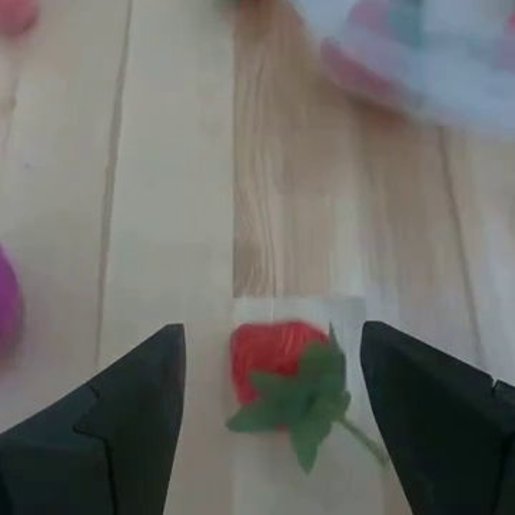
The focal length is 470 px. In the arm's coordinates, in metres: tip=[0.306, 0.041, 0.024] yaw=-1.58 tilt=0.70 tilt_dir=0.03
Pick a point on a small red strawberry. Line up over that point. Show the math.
Small red strawberry: pixel (275, 362)
Where the gripper would land: (274, 345)
Gap right in the picture ≈ 0.000 m
Gap up in the picture ≈ -0.005 m
Picture right, in the arm's axes = (cos(yaw), sin(yaw)) = (cos(-1.58), sin(-1.58)) = (-0.009, -1.000)
Picture up, in the arm's axes = (-sin(yaw), cos(yaw)) = (1.000, -0.009)
Move = gap right · picture right + gap up · picture up = 0.000 · (-0.009, -1.000) + (-0.005) · (1.000, -0.009) = (-0.005, 0.000) m
Goal = tip + move = (0.306, 0.041) + (-0.005, 0.000) = (0.301, 0.041) m
Distance to move = √((-0.005)² + 0.000²) = 0.005 m
Lined up to begin with (within 0.02 m)? 0.005 < 0.02, so yes
